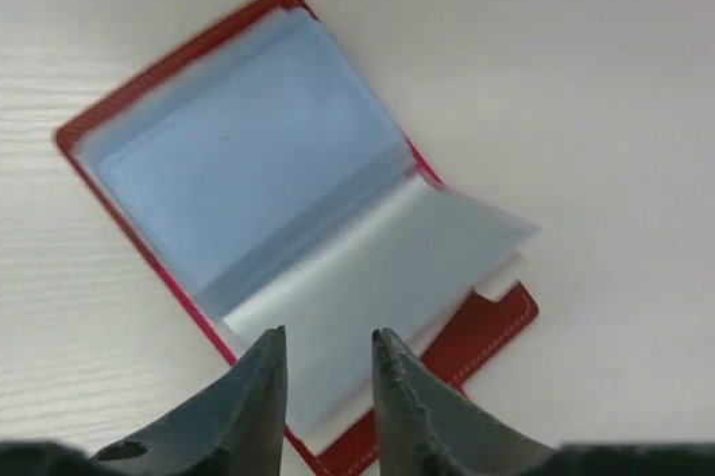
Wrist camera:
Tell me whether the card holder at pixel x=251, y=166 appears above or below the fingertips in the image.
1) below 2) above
2)
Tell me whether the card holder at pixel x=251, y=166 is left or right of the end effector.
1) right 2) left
2)
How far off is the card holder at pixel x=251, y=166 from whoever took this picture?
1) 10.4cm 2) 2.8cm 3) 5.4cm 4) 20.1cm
4)
